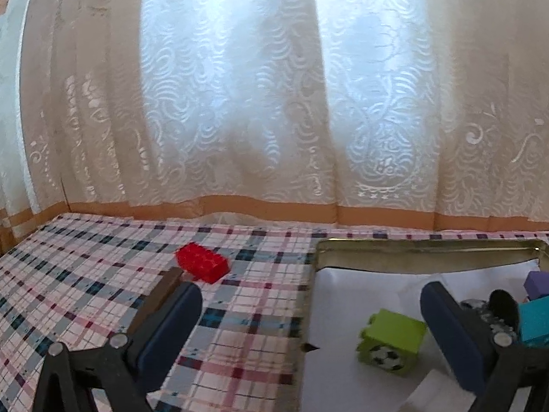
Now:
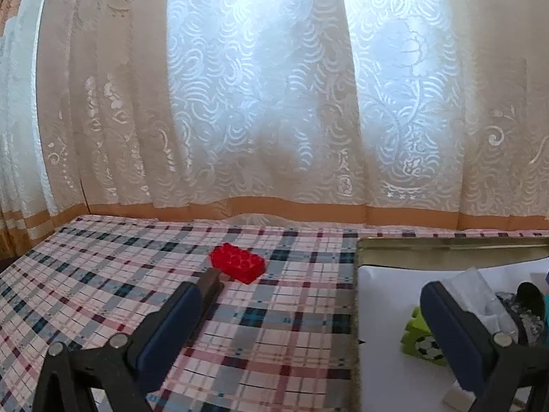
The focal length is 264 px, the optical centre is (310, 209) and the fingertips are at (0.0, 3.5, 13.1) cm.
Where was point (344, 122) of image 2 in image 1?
[311, 120]
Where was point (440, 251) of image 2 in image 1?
[410, 253]
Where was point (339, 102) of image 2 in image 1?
[306, 99]
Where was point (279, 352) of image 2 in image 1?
[233, 354]
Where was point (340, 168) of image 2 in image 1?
[308, 166]
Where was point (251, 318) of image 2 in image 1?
[210, 318]
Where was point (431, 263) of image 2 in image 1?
[400, 266]
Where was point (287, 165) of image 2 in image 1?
[256, 164]
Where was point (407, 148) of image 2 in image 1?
[378, 146]
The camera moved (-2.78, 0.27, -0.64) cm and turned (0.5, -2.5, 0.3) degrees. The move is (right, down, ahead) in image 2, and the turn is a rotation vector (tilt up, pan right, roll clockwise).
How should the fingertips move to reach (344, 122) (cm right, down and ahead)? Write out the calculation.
In image 1: (311, 120)
Lens distortion: too large to triangulate
Estimated depth ≈ 32.0 cm
Right of the camera ≈ 4.3 cm
Down from the camera ≈ -10.9 cm
From the fingertips = (right, down, depth) − fingertips = (4.3, -10.9, 32.0) − (0.0, 3.5, 13.1) = (4.3, -14.4, 18.9) cm
Is that point where the fingertips would close? no
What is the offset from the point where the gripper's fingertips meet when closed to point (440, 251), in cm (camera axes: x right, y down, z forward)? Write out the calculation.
In image 1: (410, 253)
Lens distortion: too large to triangulate
Estimated depth ≈ 25.7 cm
Right of the camera ≈ 14.1 cm
Down from the camera ≈ 4.5 cm
From the fingertips = (right, down, depth) − fingertips = (14.1, 4.5, 25.7) − (0.0, 3.5, 13.1) = (14.1, 1.0, 12.6) cm
Is that point where the fingertips would close? no
